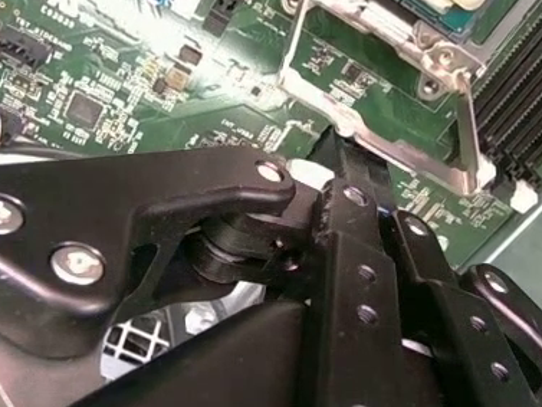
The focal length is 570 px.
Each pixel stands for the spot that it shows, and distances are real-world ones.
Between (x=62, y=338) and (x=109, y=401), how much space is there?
0.038 ft

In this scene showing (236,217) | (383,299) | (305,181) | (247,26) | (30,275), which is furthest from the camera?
(247,26)

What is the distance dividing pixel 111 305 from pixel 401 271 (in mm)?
62

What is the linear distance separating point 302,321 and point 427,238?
5.5 centimetres

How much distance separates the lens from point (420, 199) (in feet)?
0.730

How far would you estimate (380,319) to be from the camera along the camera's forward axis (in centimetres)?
8.3

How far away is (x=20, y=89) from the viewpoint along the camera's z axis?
0.206 metres

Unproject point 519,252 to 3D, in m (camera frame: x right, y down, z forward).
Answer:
(0.096, 0.019, 0.215)

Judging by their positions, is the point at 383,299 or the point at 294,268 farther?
the point at 294,268

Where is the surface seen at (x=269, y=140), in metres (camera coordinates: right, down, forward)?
(0.000, -0.024, 0.212)

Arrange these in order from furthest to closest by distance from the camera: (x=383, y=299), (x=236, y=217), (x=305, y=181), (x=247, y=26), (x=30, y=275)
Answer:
1. (x=247, y=26)
2. (x=305, y=181)
3. (x=236, y=217)
4. (x=383, y=299)
5. (x=30, y=275)

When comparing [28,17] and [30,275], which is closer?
[30,275]

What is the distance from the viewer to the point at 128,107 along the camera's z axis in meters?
0.208

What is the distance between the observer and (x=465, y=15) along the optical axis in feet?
0.582

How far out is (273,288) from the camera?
0.377ft

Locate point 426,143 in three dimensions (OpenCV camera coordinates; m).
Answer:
(0.058, -0.023, 0.209)

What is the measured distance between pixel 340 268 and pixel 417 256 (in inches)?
1.28

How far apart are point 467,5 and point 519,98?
4.2cm

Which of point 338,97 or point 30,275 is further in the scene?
point 338,97

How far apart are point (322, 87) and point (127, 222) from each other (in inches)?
5.13

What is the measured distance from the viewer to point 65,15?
0.191m

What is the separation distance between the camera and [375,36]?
18.9 cm

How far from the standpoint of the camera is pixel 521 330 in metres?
0.106
